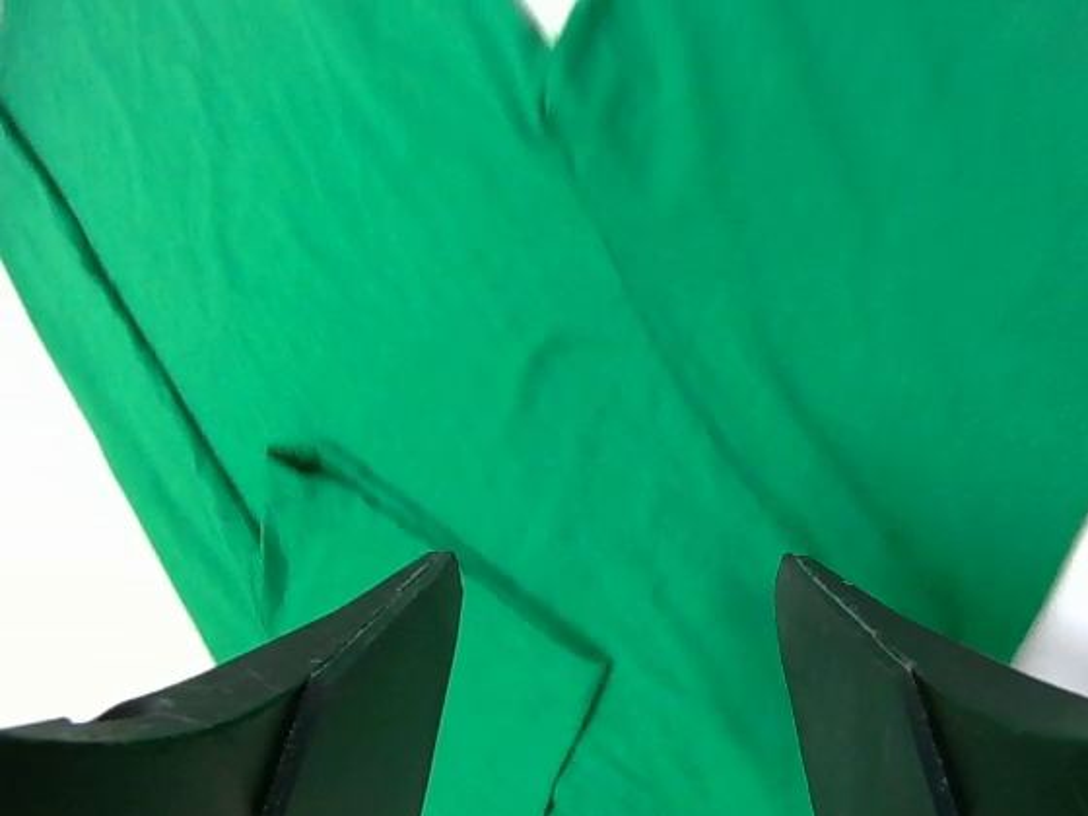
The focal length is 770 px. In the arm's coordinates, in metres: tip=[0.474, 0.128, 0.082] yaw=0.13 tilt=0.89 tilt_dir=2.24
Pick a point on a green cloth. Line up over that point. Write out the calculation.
Green cloth: pixel (671, 300)
Spot straight below the gripper: (763, 510)
Error right in the picture ≈ -0.029 m
Error up in the picture ≈ 0.058 m
Picture right, in the arm's axes = (cos(yaw), sin(yaw)) = (cos(0.13), sin(0.13)) = (0.992, 0.130)
Picture up, in the arm's axes = (-sin(yaw), cos(yaw)) = (-0.130, 0.992)
Move = error right · picture right + error up · picture up = -0.029 · (0.992, 0.130) + 0.058 · (-0.130, 0.992) = (-0.036, 0.054) m
Target = tip + move = (0.474, 0.128) + (-0.036, 0.054) = (0.438, 0.182) m
Length of the move = √((-0.036)² + 0.054²) = 0.065 m
Lined up already (within 0.02 m)? 0.065 ≥ 0.02, so no
